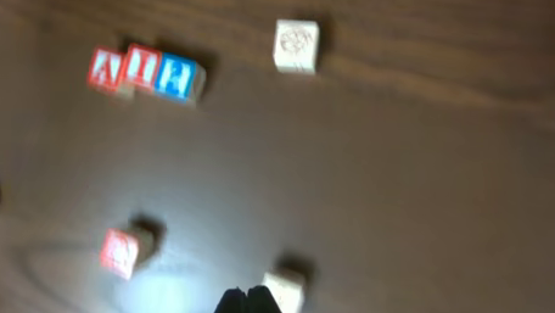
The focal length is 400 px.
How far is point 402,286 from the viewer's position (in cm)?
31.8

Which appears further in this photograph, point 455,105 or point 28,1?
point 28,1

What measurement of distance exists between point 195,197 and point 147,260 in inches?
2.79

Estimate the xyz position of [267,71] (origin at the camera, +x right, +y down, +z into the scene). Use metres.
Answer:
(-0.010, -0.071, 0.334)

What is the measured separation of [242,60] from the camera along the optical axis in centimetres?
33.6

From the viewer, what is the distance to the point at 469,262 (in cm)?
31.2

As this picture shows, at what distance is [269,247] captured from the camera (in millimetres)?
330

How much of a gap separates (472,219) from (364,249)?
8.4cm

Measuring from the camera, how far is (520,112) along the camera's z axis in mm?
311

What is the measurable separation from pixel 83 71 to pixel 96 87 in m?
0.021

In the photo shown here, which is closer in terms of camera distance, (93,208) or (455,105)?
(455,105)

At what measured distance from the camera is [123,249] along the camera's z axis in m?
0.314

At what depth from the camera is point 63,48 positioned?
35.6 cm

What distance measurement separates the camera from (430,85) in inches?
12.54

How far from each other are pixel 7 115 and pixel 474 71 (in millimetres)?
414

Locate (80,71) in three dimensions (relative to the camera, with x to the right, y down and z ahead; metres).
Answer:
(-0.183, -0.079, 0.354)

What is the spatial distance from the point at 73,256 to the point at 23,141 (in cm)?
12.1

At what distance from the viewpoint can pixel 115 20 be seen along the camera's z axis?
351mm

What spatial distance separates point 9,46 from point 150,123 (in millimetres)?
167

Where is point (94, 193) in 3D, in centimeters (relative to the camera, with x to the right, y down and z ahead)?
(-17.0, 3.4, 35.0)
